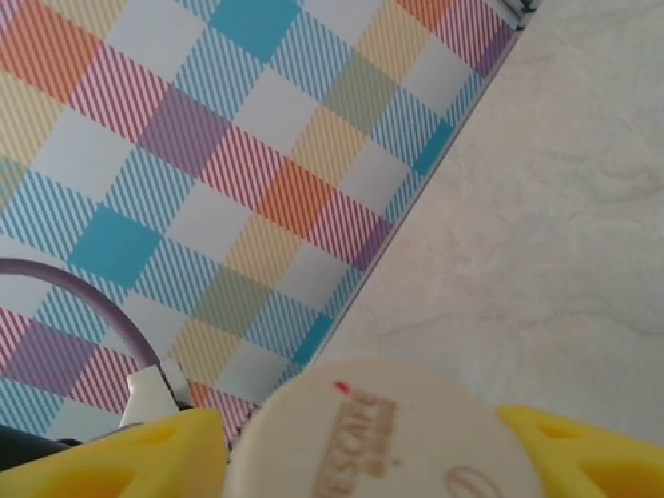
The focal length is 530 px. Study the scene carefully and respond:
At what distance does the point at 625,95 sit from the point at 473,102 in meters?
0.25

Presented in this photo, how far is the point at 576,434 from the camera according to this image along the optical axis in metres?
0.08

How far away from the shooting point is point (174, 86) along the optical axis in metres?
0.65

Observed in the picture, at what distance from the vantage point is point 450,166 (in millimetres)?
677

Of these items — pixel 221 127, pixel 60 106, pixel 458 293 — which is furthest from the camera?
pixel 221 127

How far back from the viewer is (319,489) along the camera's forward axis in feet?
0.20

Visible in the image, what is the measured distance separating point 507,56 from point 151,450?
2.429ft

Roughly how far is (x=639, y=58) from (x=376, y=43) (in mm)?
340

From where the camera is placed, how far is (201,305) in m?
0.74

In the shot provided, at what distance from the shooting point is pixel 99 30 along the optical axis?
0.60m

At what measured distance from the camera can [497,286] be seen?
20.08 inches

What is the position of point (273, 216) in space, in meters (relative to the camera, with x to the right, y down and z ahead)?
(-0.082, -0.045, 0.739)

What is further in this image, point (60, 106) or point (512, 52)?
point (512, 52)

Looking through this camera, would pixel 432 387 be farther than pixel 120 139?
No

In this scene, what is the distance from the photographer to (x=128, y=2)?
1.985ft

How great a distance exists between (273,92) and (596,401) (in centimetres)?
52.1

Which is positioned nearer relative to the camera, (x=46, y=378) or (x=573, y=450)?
(x=573, y=450)

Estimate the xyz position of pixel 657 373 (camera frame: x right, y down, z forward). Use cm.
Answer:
(22.1, 8.4, 34.9)

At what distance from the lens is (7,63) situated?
1.916 feet

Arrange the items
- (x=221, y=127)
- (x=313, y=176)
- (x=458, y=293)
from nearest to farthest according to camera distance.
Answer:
1. (x=458, y=293)
2. (x=221, y=127)
3. (x=313, y=176)

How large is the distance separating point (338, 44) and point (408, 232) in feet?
0.89

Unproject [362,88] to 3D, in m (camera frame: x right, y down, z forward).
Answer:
(0.043, -0.224, 0.727)

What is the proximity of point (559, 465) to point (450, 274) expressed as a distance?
52.0 cm
